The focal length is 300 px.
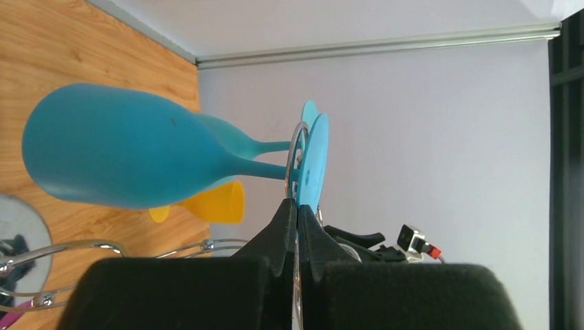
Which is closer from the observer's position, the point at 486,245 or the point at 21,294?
the point at 21,294

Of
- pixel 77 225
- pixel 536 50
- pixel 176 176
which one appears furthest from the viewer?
pixel 536 50

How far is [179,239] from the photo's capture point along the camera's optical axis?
666 millimetres

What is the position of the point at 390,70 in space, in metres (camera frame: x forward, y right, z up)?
(0.809, 0.255, 0.267)

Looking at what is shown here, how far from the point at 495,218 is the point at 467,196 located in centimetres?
9.7

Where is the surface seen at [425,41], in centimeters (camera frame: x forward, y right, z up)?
(77.3, 33.6, 33.2)

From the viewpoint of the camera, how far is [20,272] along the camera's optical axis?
1.001 feet

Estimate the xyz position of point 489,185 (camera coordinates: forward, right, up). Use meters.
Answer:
(0.802, 0.525, -0.049)

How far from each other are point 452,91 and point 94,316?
2.979 ft

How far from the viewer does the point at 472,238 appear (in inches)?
32.24

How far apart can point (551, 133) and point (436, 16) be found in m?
0.448

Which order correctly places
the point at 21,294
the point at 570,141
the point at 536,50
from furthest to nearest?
the point at 570,141 → the point at 536,50 → the point at 21,294

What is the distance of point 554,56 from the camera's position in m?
2.156

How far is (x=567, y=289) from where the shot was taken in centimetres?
213.4

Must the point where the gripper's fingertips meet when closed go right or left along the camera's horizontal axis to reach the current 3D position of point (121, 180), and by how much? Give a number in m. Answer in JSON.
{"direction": "left", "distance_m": 0.076}

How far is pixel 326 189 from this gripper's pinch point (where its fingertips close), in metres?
0.715

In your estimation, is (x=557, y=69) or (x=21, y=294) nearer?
(x=21, y=294)

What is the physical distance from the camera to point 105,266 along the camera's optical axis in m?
0.034

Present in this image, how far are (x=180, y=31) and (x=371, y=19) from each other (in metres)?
0.427

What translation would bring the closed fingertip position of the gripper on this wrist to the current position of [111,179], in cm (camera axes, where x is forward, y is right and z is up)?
(-2.1, -8.1, 1.4)

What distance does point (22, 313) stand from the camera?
0.317 m

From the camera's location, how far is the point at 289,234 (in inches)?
3.81

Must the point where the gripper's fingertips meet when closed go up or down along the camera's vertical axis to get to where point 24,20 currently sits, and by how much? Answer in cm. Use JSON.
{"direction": "up", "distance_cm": 19.1}

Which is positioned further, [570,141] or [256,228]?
[570,141]

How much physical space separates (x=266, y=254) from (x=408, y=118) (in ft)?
2.672

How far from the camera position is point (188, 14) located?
58.0cm

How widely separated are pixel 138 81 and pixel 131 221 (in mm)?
256
